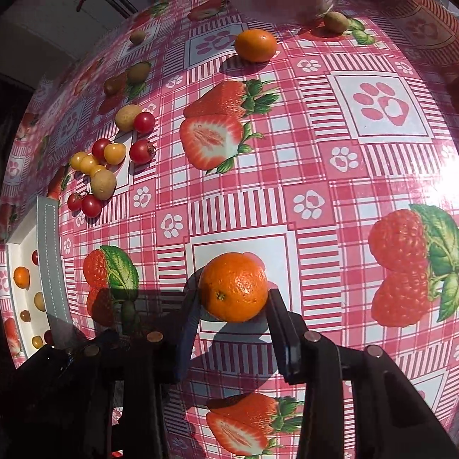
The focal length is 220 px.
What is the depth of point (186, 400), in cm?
14.6
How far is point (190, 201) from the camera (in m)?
0.154
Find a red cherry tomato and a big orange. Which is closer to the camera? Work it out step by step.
Red cherry tomato: at (144, 123), depth ~ 15.9 cm
Big orange: at (232, 284), depth ~ 10.4 cm
Compare the depths: 10.4 < 15.9
Closer: big orange
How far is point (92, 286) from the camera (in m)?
0.185
